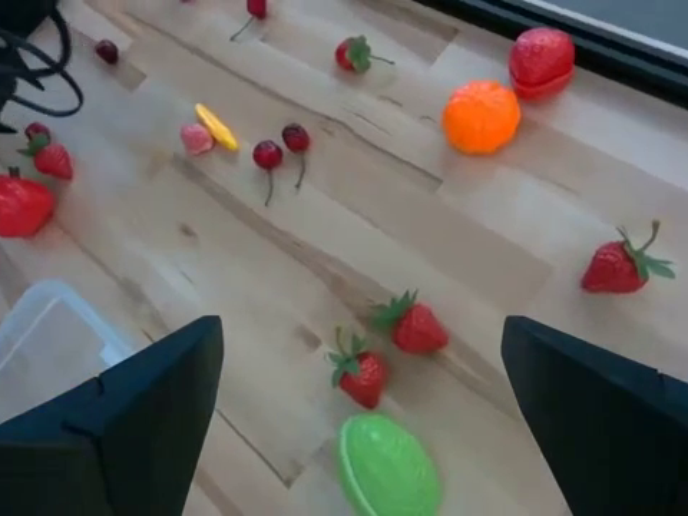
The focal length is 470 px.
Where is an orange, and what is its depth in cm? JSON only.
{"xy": [482, 113], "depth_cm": 31.2}
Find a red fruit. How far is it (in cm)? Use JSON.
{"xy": [622, 265], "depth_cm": 26.6}
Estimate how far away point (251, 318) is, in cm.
34.9
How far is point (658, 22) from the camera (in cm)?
34.9
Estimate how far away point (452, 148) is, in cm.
34.7
